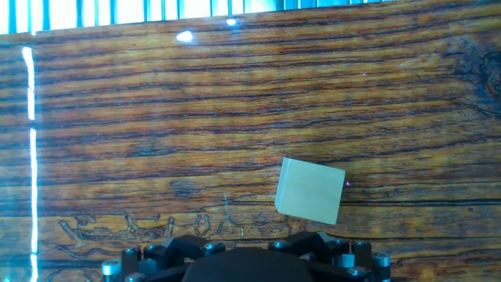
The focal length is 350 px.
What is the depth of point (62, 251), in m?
0.421
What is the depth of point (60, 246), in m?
0.421
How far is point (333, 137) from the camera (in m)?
0.427
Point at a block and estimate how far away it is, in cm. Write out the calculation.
Location: (310, 190)
Opposite edges: (303, 218), (315, 164)
Size in the image = sqrt((315 - 303)^2 + (218 - 164)^2) = 55 px
True size ≈ 5.7 cm
Distance = focal length * true size / size in the image = 350 * 5.7 / 55 = 36.3 cm
